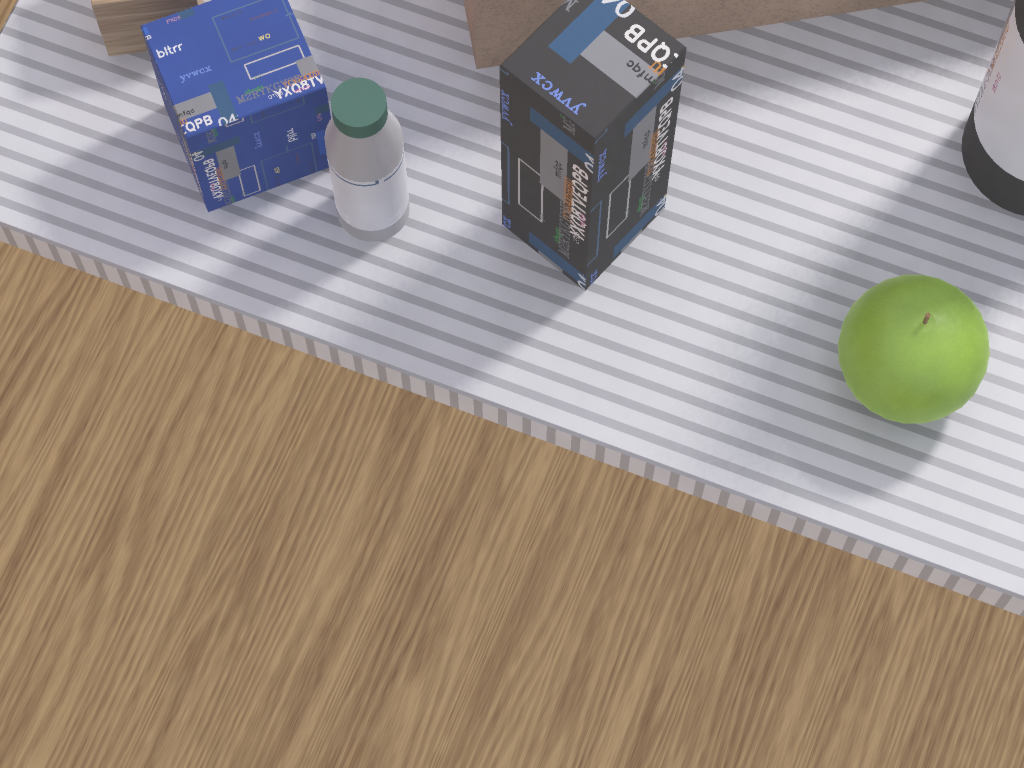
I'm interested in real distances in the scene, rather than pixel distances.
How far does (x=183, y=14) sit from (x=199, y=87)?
4.8cm

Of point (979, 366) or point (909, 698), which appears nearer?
point (979, 366)

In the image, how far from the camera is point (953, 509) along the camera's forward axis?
1.256 metres

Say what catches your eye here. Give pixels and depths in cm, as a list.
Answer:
- bottle (366, 162): 122.9 cm

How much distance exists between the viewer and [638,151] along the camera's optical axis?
47.41 inches

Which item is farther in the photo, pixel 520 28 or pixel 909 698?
pixel 909 698

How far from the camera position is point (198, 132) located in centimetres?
123.8

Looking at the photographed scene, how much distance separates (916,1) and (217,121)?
1.445 ft

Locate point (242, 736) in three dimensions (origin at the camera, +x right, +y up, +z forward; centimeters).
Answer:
(-24.5, -32.0, 204.0)

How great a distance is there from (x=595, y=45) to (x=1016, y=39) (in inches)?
9.08

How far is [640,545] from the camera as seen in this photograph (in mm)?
2105

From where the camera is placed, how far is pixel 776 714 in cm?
204.6

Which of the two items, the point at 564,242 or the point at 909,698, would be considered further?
the point at 909,698

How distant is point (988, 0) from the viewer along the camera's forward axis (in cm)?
137.6

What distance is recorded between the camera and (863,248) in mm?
1315

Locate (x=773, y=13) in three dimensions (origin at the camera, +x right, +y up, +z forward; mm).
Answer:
(158, 224, 1359)

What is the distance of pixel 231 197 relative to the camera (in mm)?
1320

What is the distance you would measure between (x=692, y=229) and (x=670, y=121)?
0.389ft
